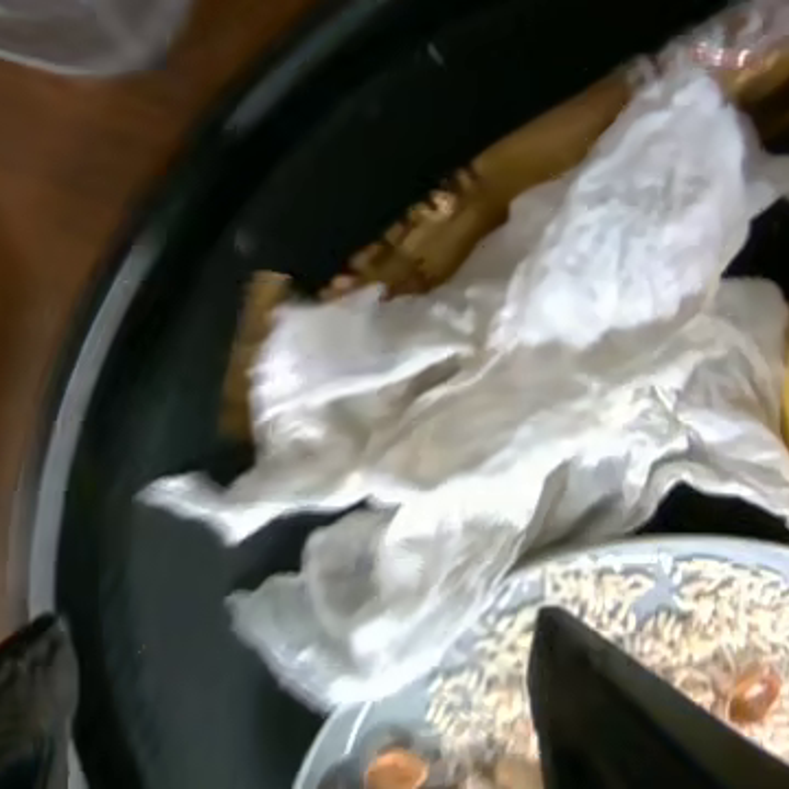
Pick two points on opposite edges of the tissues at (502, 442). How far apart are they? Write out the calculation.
Actual size ≈ 14.9 cm
Opposite edges: (228, 608), (770, 280)
Size in pixels = √((770 − 228)² + (608 − 280)²) = 634 px
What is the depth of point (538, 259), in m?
0.124
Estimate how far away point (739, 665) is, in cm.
18.2
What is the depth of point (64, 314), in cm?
17.4
